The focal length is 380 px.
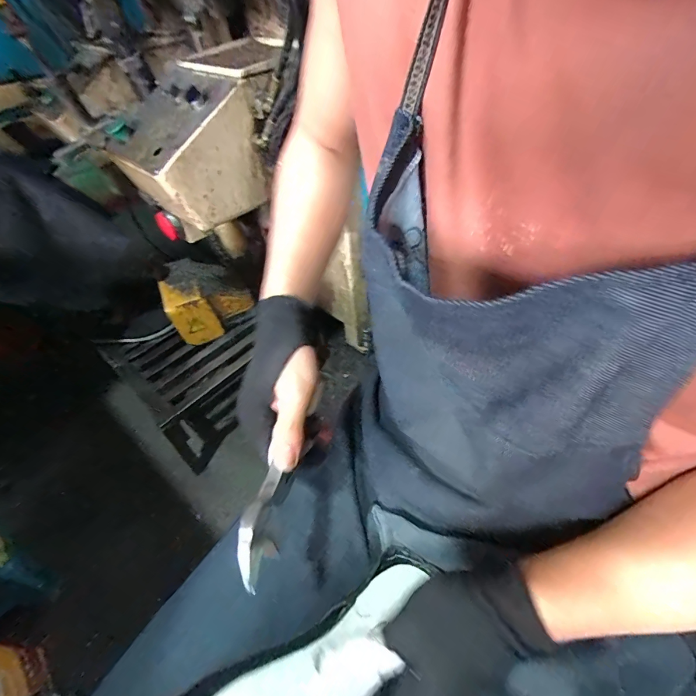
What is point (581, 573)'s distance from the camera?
223 mm

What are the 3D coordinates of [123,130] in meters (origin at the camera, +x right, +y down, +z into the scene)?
(-0.420, -0.406, 0.701)

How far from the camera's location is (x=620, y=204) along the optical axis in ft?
0.488

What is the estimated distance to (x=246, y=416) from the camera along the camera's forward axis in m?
1.212

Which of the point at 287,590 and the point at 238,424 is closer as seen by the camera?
the point at 287,590

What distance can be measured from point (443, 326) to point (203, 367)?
3.041 ft

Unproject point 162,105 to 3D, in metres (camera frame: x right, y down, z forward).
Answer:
(-0.342, -0.446, 0.691)

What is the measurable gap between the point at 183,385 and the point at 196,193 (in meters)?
0.520

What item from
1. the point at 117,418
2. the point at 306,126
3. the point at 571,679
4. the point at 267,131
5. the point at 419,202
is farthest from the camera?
the point at 117,418

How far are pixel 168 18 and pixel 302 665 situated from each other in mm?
1511

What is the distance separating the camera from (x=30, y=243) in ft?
2.811

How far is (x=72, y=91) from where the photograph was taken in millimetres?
848

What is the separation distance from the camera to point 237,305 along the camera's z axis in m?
1.075

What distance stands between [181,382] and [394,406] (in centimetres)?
82.6

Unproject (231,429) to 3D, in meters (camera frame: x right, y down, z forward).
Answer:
(-0.367, 0.256, 1.179)

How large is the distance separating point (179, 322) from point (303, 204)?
28.56 inches

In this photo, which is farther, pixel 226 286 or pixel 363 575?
pixel 226 286

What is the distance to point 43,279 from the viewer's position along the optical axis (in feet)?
3.056

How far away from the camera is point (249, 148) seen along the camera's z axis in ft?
2.293

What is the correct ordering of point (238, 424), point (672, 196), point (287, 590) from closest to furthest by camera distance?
point (672, 196) < point (287, 590) < point (238, 424)

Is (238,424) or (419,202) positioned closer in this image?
(419,202)

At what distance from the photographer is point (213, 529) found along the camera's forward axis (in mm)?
1033

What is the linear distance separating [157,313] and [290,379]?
39.67 inches
